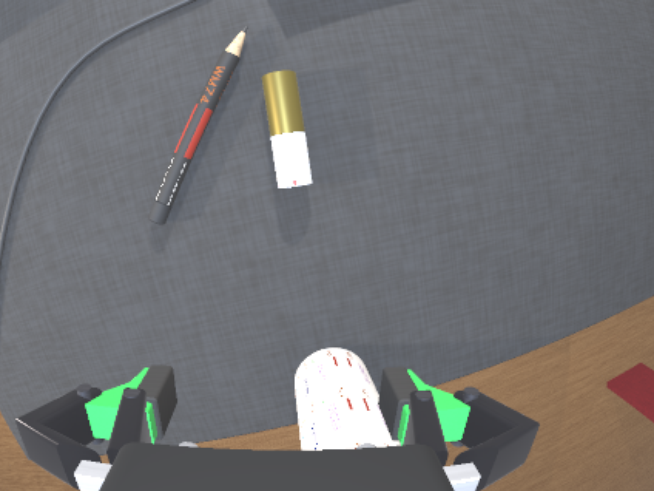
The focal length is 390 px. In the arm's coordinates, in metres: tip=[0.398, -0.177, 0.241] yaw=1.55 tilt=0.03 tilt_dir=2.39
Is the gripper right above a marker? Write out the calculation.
Marker: at (196, 130)
Going straight down, the gripper lands at: (274, 276)
Offset right in the image ≈ -0.048 m
Offset up in the image ≈ 0.094 m
Image right, in the arm's axes = (cos(yaw), sin(yaw)) = (cos(1.55), sin(1.55)) = (0.021, 1.000)
Image up, in the arm's axes = (-sin(yaw), cos(yaw)) = (-1.000, 0.021)
Move = offset right × image right + offset up × image up = -0.048 × (0.021, 1.000) + 0.094 × (-1.000, 0.021) = (-0.095, -0.046) m
Goal = tip + move = (0.398, -0.177) + (-0.095, -0.046) = (0.303, -0.223) m
Distance to move = √((-0.095)² + (-0.046)²) = 0.106 m
Lined up (within 0.02 m)? 0.106 ≥ 0.02, so no
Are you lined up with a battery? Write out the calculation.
Battery: at (287, 128)
Going straight down, the gripper lands at: (274, 276)
Offset right in the image ≈ 0.006 m
Offset up in the image ≈ 0.093 m
Image right, in the arm's axes = (cos(yaw), sin(yaw)) = (cos(1.55), sin(1.55)) = (0.021, 1.000)
Image up, in the arm's axes = (-sin(yaw), cos(yaw)) = (-1.000, 0.021)
Move = offset right × image right + offset up × image up = 0.006 × (0.021, 1.000) + 0.093 × (-1.000, 0.021) = (-0.093, 0.008) m
Goal = tip + move = (0.398, -0.177) + (-0.093, 0.008) = (0.305, -0.169) m
Distance to move = √((-0.093)² + 0.008²) = 0.093 m
Lined up (within 0.02 m)? 0.093 ≥ 0.02, so no
